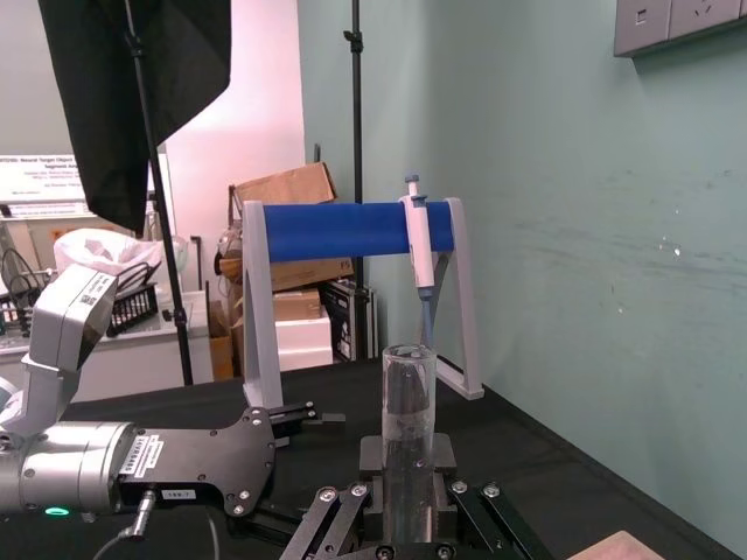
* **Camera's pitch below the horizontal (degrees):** 14
